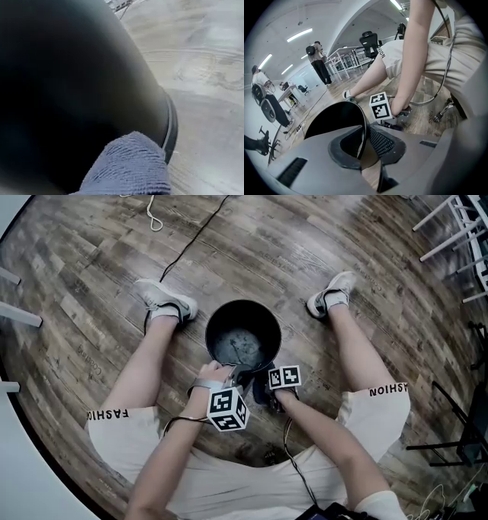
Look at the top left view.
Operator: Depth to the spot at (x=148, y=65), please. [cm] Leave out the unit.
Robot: 27.2
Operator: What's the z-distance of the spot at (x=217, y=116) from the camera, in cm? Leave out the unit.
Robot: 12.7
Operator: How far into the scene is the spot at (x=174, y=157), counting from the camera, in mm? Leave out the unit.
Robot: 123
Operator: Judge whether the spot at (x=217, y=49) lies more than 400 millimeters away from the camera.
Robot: No.
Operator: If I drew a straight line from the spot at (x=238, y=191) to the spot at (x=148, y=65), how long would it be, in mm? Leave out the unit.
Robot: 239
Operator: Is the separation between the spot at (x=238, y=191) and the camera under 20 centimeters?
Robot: Yes.
